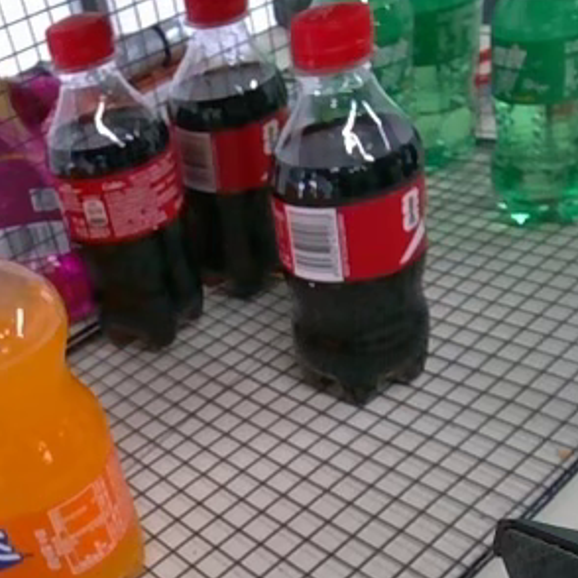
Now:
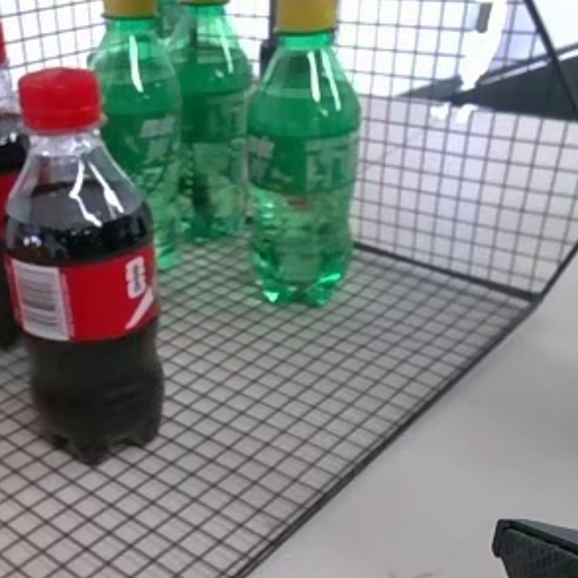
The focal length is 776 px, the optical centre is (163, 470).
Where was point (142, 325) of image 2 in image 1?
[414, 258]
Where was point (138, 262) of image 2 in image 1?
[413, 194]
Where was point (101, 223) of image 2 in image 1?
[374, 158]
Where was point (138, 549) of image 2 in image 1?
[424, 484]
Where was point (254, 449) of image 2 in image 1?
[529, 377]
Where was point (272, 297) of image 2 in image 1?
[520, 219]
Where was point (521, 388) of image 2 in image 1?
out of view
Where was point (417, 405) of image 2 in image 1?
out of view
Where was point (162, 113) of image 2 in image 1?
[394, 38]
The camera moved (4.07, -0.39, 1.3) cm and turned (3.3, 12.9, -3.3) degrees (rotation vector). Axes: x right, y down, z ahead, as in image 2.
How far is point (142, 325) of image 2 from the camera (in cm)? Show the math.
Match in image 1: (414, 258)
Lens distortion: small
With the camera's turn undone = (414, 258) rotated by (-3.3, -12.9, 3.3) degrees = (239, 323)
Shift in x = 239 - 142 = 97 px
Pixels from centre = 239 - 163 = 76 px
Depth = (focal length * move right - pixels from centre * move ahead) / shift = (776 * 4.07 - 76 * 1.3) / 97 = (3158.32 - 98.8) / 97 = 3059.52 / 97 = 31.5 cm
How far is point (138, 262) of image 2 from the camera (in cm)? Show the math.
Match in image 1: (413, 194)
Lens distortion: small
With the camera's turn undone = (413, 194) rotated by (-3.3, -12.9, 3.3) degrees = (241, 264)
Shift in x = 241 - 138 = 103 px
Pixels from centre = 241 - 163 = 78 px
Depth = (focal length * move right - pixels from centre * move ahead) / shift = (776 * 4.07 - 78 * 1.3) / 103 = (3158.32 - 101.4) / 103 = 3056.92 / 103 = 29.7 cm
